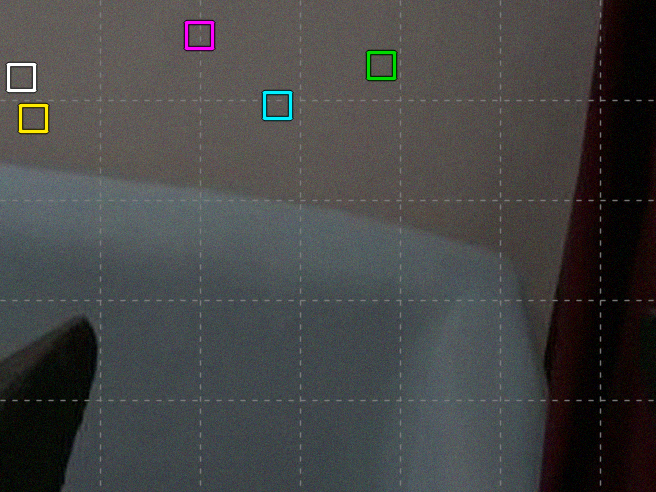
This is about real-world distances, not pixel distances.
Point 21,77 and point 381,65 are 39.7 centimetres apart.
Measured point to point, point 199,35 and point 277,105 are 10.1 centimetres apart.
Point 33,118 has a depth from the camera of 74.5 centimetres.
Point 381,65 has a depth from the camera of 73.0 centimetres.
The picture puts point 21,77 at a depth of 73.6 centimetres.
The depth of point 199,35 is 72.7 centimetres.
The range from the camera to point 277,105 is 74.2 centimetres.
